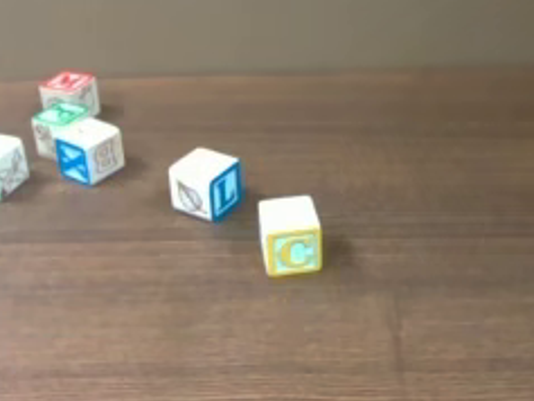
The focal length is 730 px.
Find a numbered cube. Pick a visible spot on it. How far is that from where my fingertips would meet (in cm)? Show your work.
Where the fingertips would meet: pixel (331, 361), depth ~ 9.5 cm
Numbered cube: pixel (208, 172), depth ~ 43.0 cm
Ahead = object depth - fingertip depth = 43.0 - 9.5 = 33.5 cm
Right of the fingertips ~ -7.3 cm
Down from the fingertips ~ 1.2 cm
Total distance = sqrt(ahead**2 + right**2 + down**2) = sqrt(33.5**2 + (-7.3)**2 + 1.2**2) = 34.3 cm
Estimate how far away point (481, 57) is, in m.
0.646
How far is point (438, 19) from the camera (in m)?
0.626
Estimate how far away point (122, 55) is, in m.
0.618
